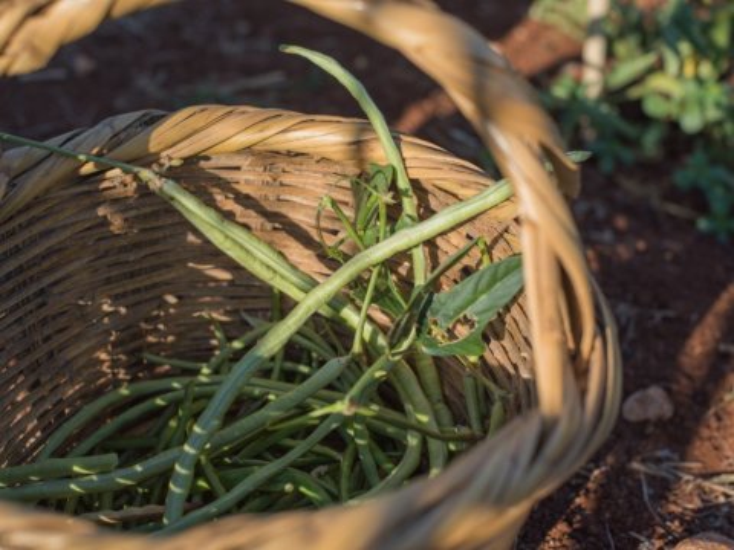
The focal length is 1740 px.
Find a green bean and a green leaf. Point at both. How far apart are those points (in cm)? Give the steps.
Green bean: pixel (297, 312), depth ≈ 77.9 cm
Green leaf: pixel (474, 306), depth ≈ 75.9 cm
Offset in the image plane ≈ 7.8 cm
Depth offset = 77.9 - 75.9 = 2.0 cm
Distance = √(offset in the image plane² + depth offset²) = √(7.8² + 2.0²) = 8.1 cm
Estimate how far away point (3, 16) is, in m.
0.675
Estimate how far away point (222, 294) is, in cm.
87.1
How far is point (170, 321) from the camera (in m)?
0.878
